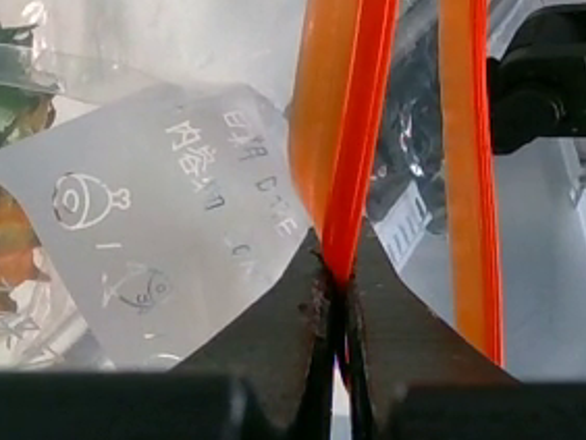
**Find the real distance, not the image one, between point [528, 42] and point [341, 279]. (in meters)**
They're about 0.426 m apart.

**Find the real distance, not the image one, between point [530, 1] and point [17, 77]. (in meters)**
They're about 0.595 m apart.

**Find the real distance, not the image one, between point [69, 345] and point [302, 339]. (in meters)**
They're about 0.277 m apart.

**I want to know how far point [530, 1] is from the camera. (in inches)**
The camera is 30.9 in from point [530, 1].

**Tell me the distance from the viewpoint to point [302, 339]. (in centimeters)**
Depth: 9.3 cm.

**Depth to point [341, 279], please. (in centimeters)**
Somewhere near 11.7 cm.

